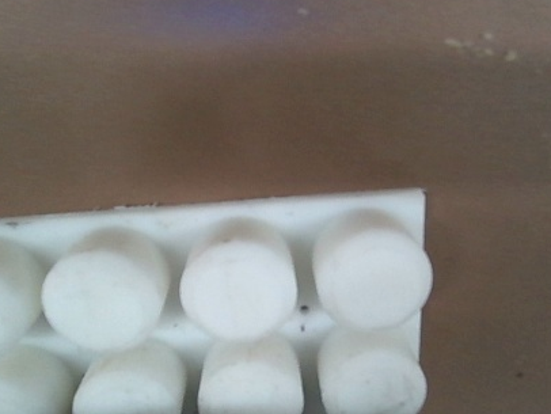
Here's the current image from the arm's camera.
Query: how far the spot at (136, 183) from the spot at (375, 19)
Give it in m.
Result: 0.070 m
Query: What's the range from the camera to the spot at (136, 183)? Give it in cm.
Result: 13.3 cm
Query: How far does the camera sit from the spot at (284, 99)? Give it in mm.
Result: 128 mm
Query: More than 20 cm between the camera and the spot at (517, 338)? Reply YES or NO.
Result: NO
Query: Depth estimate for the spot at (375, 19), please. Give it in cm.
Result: 12.3 cm
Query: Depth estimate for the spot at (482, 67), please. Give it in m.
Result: 0.127 m
